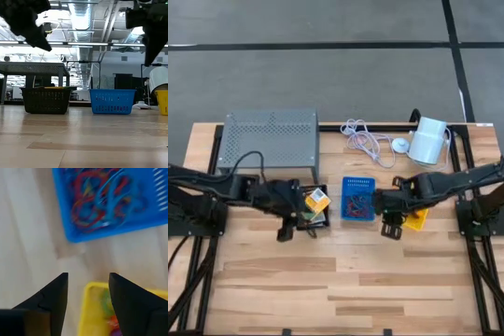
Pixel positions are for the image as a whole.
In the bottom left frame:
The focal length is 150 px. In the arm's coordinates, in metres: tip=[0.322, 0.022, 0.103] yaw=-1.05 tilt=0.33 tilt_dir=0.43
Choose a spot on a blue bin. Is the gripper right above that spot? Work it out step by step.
Blue bin: at (125, 200)
Going straight down, the gripper lands at: (79, 263)
Gap right in the picture ≈ 0.063 m
Gap up in the picture ≈ 0.090 m
Picture right, in the arm's axes = (cos(yaw), sin(yaw)) = (cos(-1.05), sin(-1.05)) = (0.498, -0.867)
Picture up, in the arm's axes = (-sin(yaw), cos(yaw)) = (0.867, 0.498)
Move = gap right · picture right + gap up · picture up = 0.063 · (0.498, -0.867) + 0.090 · (0.867, 0.498) = (0.109, -0.010) m
Target = tip + move = (0.322, 0.022) + (0.109, -0.010) = (0.431, 0.012) m
Length of the move = √(0.109² + (-0.010)²) = 0.109 m
Lined up (within 0.02 m)? 0.109 ≥ 0.02, so no
